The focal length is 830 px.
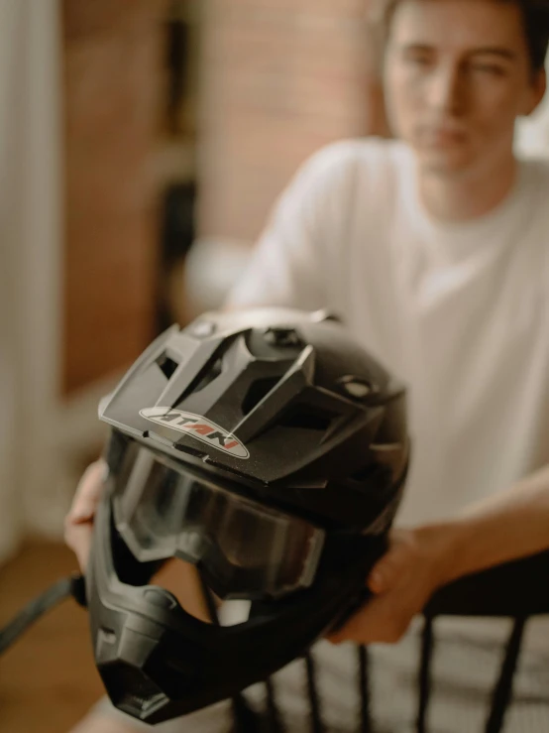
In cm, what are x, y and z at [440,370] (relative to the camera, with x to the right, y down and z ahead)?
(23, 1, 117)

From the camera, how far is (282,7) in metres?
2.33

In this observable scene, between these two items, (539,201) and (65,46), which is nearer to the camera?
(539,201)

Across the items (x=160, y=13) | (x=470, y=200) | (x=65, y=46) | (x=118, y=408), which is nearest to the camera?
(x=118, y=408)

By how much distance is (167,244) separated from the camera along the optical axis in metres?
2.67

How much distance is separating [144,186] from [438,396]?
1.55m

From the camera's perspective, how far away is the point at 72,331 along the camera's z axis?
2277 mm

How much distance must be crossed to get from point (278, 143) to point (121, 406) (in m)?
1.88

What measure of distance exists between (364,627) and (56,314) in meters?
1.42

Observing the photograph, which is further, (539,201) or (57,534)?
(57,534)

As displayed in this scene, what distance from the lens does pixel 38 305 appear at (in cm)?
196

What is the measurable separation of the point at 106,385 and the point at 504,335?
156 cm

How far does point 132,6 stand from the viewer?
2.28 metres

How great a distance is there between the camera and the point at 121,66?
2270 mm

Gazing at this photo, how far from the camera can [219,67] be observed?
8.14ft

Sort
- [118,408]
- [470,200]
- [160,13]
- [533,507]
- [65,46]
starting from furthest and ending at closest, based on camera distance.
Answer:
[160,13] > [65,46] > [470,200] > [533,507] > [118,408]

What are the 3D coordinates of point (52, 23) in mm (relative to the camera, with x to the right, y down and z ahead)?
(-489, -753, 1831)

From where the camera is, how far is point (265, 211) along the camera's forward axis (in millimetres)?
2549

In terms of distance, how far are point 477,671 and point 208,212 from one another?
187 centimetres

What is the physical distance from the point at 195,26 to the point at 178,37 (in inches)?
2.4

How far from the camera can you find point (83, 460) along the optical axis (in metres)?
2.30

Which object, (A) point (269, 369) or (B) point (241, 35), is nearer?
(A) point (269, 369)

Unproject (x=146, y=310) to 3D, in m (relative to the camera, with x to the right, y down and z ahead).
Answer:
(-0.40, -0.17, 2.58)
